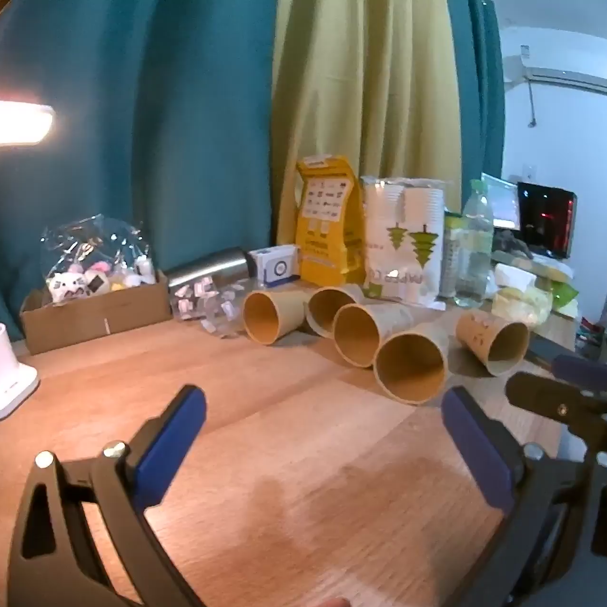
[request] Laying a cloth over one half of the frame, left or right, which half leaves the paper cup at (510,338) uncovered?
[reply] left
[request] Which way could the separate cup at (271,312) slide in the image and risk hitting the paper cup at (510,338), right or left?
[reply] right
